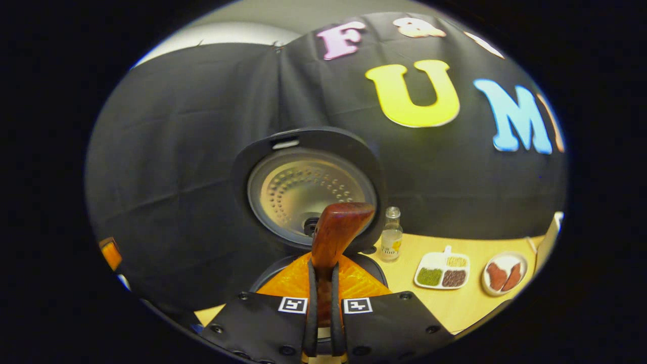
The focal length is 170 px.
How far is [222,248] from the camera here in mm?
628

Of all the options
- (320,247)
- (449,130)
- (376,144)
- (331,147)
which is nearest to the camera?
(320,247)

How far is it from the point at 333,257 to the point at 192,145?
2.493 ft

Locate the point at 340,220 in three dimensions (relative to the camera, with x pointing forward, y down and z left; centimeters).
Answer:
(8.5, 2.2, -0.9)

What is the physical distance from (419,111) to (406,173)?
0.259 meters

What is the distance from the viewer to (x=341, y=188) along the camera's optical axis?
0.202 m

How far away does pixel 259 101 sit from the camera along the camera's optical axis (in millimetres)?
685

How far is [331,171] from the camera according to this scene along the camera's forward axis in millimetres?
186

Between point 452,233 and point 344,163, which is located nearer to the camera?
point 344,163

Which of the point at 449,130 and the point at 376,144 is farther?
the point at 376,144

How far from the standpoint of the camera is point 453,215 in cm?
44.0

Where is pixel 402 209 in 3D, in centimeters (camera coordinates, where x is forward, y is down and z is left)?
(57.0, 10.4, -30.1)

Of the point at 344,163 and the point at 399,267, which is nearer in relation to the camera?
the point at 344,163

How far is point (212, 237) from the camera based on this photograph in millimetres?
596

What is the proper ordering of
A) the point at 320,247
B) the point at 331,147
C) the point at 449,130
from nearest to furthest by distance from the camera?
the point at 320,247
the point at 331,147
the point at 449,130

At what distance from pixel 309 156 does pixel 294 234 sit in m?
0.161

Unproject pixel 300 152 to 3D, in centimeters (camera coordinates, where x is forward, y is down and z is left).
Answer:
(17.2, -4.0, 2.6)

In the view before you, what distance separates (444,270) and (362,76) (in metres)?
0.808

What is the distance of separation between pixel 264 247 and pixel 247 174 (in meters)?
0.756

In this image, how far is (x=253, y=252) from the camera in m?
0.746

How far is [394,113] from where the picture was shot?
47.9 cm

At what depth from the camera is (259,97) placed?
2.229ft

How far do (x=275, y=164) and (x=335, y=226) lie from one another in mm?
134
